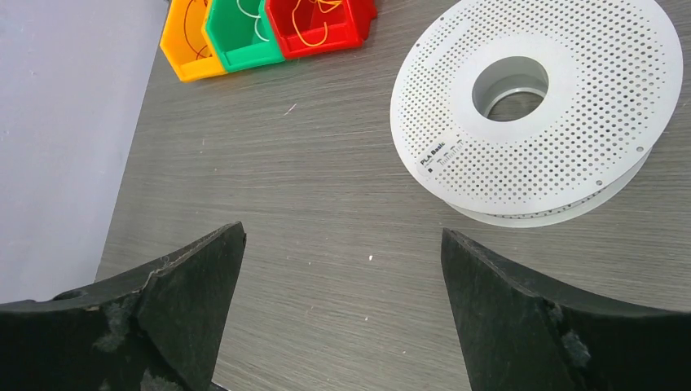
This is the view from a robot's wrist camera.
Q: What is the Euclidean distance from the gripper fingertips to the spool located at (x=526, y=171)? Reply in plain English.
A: roughly 16.8 centimeters
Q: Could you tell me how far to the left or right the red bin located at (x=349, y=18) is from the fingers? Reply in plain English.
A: It's 0.4 centimeters right.
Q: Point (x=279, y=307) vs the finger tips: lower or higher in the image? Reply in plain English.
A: In the image, point (x=279, y=307) appears lower than the finger tips.
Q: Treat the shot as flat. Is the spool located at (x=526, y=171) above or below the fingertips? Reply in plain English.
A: In the shot, the spool located at (x=526, y=171) is above the fingertips.
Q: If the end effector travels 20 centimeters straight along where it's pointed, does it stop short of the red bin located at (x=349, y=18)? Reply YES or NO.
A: YES.
